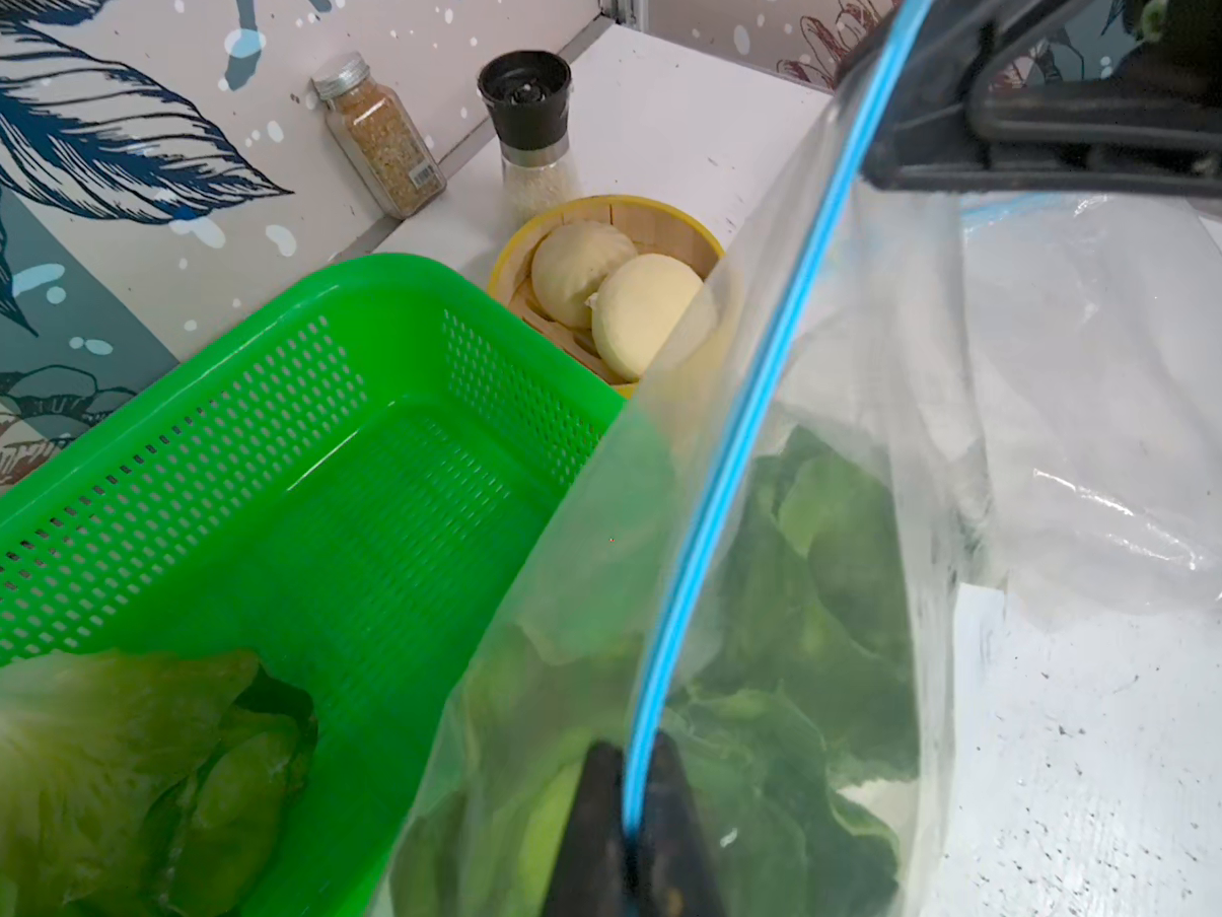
Question: Determine whether the spice jar at (369, 121) or the green basket is closer to the camera.
Answer: green basket

Question: Before the grasp: does the spice jar at (369, 121) fit within a 10 centimetres grip aperture? True or false?
Answer: true

